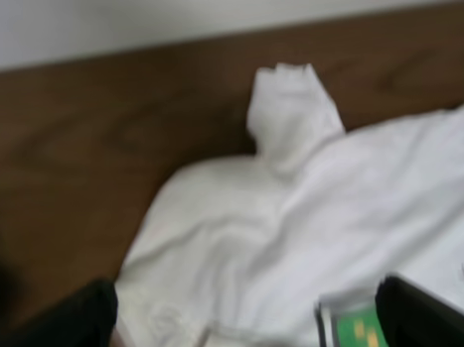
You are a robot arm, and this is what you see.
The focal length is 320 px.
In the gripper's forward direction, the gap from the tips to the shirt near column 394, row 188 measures 9.1in.
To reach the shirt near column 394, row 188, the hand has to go right.
